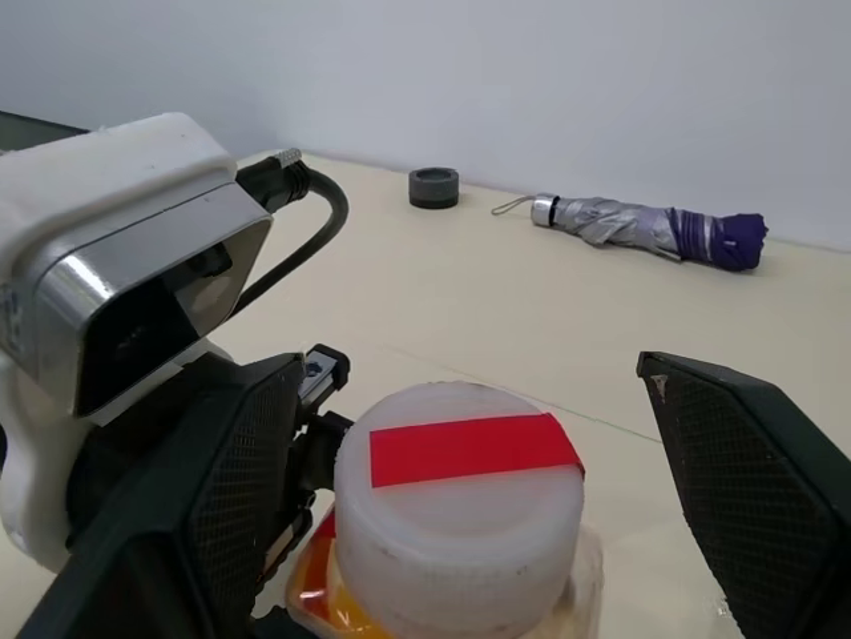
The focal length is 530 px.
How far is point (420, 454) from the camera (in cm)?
9.4
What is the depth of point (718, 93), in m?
0.51
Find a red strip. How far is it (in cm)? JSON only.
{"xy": [519, 442], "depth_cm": 9.6}
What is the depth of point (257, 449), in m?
0.08
